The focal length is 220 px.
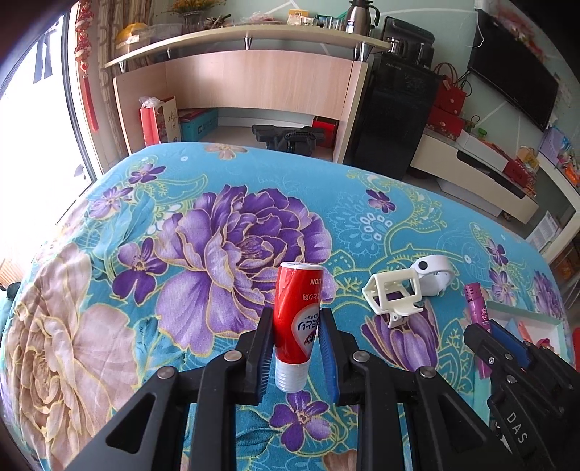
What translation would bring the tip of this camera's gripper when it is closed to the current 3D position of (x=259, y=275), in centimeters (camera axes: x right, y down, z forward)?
(-3.3, -1.6, 7.6)

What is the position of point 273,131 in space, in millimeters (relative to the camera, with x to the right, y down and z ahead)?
(-109, -662, 1055)

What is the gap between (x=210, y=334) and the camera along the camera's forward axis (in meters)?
0.166

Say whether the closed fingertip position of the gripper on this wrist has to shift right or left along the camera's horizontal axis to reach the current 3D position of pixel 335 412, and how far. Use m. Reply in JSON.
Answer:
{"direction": "right", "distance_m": 0.032}

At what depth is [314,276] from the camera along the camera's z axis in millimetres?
101

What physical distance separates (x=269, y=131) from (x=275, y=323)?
1.187 meters

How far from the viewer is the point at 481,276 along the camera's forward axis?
0.776ft

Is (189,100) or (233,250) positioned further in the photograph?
(189,100)

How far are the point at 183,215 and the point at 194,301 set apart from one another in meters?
0.115

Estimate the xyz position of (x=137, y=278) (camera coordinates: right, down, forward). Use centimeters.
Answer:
(-15.6, 2.3, 18.1)

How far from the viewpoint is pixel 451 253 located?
25.2cm

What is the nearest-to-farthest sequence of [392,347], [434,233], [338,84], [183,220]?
1. [392,347]
2. [183,220]
3. [434,233]
4. [338,84]

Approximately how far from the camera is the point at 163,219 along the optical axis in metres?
0.231

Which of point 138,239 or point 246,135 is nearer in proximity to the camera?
point 138,239

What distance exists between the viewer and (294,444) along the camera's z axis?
11.9cm

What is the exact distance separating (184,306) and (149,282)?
4.7 centimetres

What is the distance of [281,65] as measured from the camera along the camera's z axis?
0.898 m

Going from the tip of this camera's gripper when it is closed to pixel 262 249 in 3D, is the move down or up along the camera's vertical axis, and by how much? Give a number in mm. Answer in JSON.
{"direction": "up", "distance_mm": 41}

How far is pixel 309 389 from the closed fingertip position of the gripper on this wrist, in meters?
0.070

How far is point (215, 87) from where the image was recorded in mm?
1029

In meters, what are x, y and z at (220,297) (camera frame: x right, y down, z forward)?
(-0.066, 0.037, 0.187)

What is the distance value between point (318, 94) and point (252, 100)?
40.1cm

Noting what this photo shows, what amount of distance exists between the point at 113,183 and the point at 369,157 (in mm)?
1187

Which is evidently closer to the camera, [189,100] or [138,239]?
[138,239]

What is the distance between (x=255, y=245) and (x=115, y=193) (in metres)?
0.251

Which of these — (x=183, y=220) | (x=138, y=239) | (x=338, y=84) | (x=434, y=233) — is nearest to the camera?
(x=138, y=239)

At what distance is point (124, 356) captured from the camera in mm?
136
